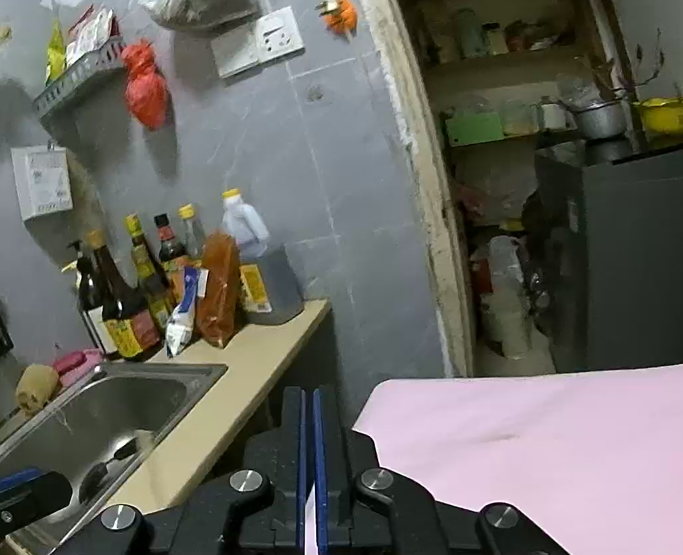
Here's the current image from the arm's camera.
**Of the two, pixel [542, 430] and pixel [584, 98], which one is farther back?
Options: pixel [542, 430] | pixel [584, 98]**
pixel [584, 98]

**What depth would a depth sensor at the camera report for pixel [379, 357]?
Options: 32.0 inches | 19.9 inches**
32.0 inches

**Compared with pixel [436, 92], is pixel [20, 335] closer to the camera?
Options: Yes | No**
Yes

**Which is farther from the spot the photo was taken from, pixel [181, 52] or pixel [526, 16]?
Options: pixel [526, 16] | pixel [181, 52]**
pixel [526, 16]

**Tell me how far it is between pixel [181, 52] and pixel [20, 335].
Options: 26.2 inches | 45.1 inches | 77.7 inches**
26.2 inches

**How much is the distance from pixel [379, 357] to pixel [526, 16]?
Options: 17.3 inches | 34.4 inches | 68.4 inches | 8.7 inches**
68.4 inches

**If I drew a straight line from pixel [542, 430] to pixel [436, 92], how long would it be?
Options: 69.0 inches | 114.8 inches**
69.0 inches

